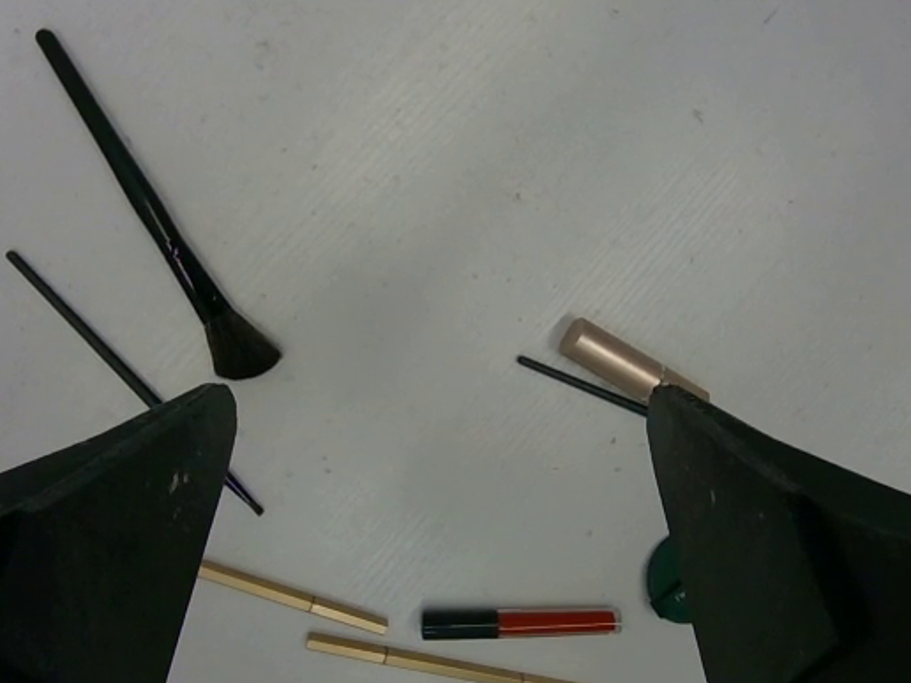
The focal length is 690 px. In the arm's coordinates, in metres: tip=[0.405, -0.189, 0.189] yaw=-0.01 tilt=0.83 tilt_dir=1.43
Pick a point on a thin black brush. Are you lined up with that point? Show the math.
Thin black brush: pixel (117, 369)
Spot straight below the gripper: (399, 334)
Gap right in the image ≈ -0.129 m
Gap up in the image ≈ -0.014 m
Image right, in the arm's axes = (cos(yaw), sin(yaw)) = (cos(-0.01), sin(-0.01)) = (1.000, -0.010)
Image up, in the arm's axes = (-sin(yaw), cos(yaw)) = (0.010, 1.000)
Move = gap right × image right + gap up × image up = -0.129 × (1.000, -0.010) + (-0.014) × (0.010, 1.000) = (-0.129, -0.013) m
New position = tip + move = (0.405, -0.189) + (-0.129, -0.013) = (0.276, -0.202) m
Distance to move = √((-0.129)² + (-0.013)²) = 0.130 m
Lined up (within 0.02 m)? 0.130 ≥ 0.02, so no
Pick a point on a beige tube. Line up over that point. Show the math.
Beige tube: pixel (620, 357)
Spot straight below the gripper: (399, 334)
Gap right in the image ≈ 0.104 m
Gap up in the image ≈ -0.012 m
Image right, in the arm's axes = (cos(yaw), sin(yaw)) = (cos(-0.01), sin(-0.01)) = (1.000, -0.010)
Image up, in the arm's axes = (-sin(yaw), cos(yaw)) = (0.010, 1.000)
Move = gap right × image right + gap up × image up = 0.104 × (1.000, -0.010) + (-0.012) × (0.010, 1.000) = (0.104, -0.013) m
New position = tip + move = (0.405, -0.189) + (0.104, -0.013) = (0.509, -0.202) m
Distance to move = √(0.104² + (-0.013)²) = 0.105 m
Lined up to begin with (within 0.02 m)? 0.105 ≥ 0.02, so no
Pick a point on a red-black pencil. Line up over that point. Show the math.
Red-black pencil: pixel (523, 620)
Spot straight below the gripper: (399, 334)
Gap right in the image ≈ 0.060 m
Gap up in the image ≈ -0.146 m
Image right, in the arm's axes = (cos(yaw), sin(yaw)) = (cos(-0.01), sin(-0.01)) = (1.000, -0.010)
Image up, in the arm's axes = (-sin(yaw), cos(yaw)) = (0.010, 1.000)
Move = gap right × image right + gap up × image up = 0.060 × (1.000, -0.010) + (-0.146) × (0.010, 1.000) = (0.059, -0.147) m
New position = tip + move = (0.405, -0.189) + (0.059, -0.147) = (0.464, -0.336) m
Distance to move = √(0.059² + (-0.147)²) = 0.158 m
Lined up to begin with (within 0.02 m)? 0.158 ≥ 0.02, so no
